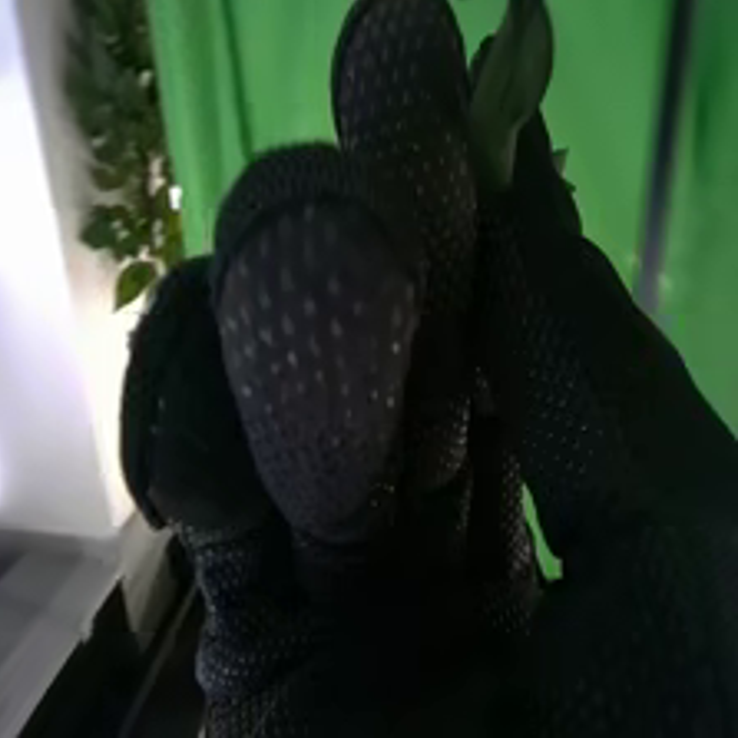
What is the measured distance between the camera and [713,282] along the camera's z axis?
0.979 metres

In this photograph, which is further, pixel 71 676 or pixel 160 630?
pixel 160 630

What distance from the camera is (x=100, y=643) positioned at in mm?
2643

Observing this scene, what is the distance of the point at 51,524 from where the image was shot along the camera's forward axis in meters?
2.822

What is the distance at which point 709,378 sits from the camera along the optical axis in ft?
3.337

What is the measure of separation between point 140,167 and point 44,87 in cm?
54.0

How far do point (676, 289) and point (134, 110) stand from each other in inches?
114.43

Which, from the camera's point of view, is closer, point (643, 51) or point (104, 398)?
point (643, 51)

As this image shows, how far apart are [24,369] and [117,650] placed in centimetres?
129.4

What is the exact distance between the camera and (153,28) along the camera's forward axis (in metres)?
1.164

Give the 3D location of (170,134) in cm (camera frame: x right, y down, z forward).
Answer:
(-65.7, -43.8, 123.0)

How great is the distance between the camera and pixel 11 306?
2.498m

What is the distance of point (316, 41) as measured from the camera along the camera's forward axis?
1.135m

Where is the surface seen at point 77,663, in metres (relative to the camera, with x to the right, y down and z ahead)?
(-1.942, 1.106, 2.490)

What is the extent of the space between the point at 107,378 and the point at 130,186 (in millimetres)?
820

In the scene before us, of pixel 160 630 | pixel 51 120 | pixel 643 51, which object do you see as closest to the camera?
pixel 643 51

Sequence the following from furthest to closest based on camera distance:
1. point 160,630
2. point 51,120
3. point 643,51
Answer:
point 160,630, point 51,120, point 643,51

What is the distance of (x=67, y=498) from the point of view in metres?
2.776

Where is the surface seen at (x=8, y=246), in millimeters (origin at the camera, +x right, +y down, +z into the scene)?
(-2337, -447, 2417)

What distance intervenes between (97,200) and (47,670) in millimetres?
1747

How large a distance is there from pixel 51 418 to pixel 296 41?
8.690 ft

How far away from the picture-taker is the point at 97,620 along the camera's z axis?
8.613 feet

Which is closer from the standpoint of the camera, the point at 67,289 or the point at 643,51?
the point at 643,51
